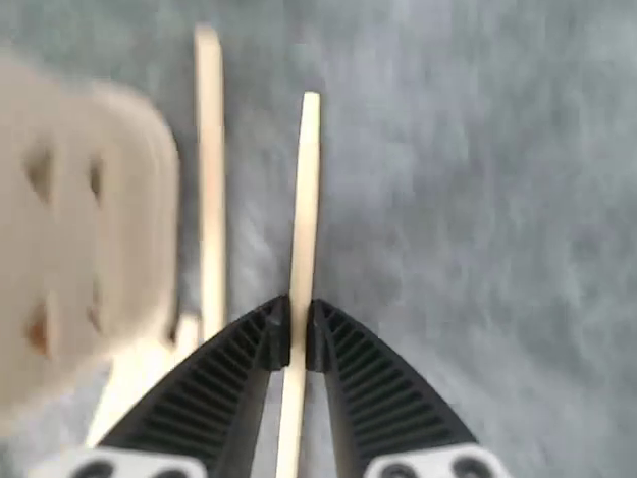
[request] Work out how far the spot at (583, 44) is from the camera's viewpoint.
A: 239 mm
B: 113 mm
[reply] B
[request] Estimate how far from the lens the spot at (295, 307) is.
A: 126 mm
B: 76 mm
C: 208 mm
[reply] A
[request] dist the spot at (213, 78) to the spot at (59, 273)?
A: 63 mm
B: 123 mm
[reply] A
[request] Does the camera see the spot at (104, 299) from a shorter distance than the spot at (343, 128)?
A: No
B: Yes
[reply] B
